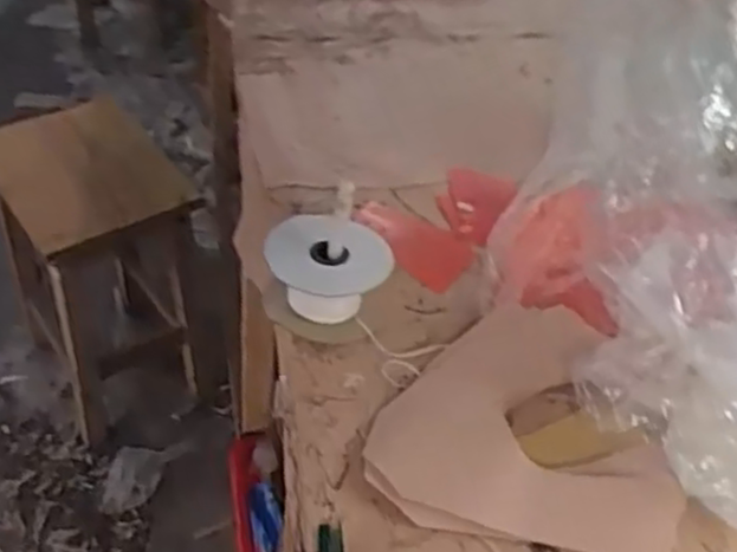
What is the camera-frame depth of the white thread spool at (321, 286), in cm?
66.2
